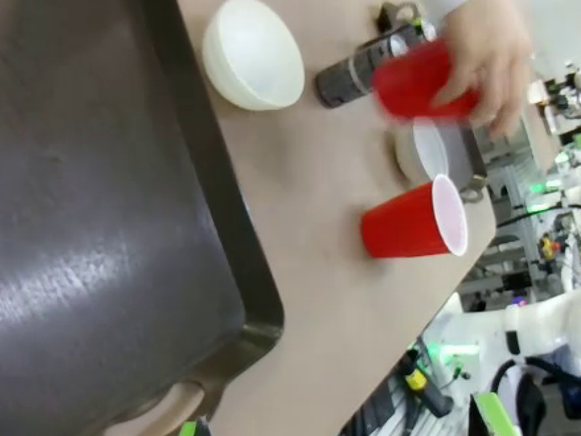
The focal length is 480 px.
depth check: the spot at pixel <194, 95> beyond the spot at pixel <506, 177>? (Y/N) N.
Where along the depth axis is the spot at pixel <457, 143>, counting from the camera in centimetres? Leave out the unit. 98.0
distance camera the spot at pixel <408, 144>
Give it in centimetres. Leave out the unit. 66.5
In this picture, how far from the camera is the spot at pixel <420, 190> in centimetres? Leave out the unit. 52.7
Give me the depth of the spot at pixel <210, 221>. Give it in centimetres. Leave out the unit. 38.9
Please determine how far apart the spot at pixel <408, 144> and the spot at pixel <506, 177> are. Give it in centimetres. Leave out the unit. 217.8
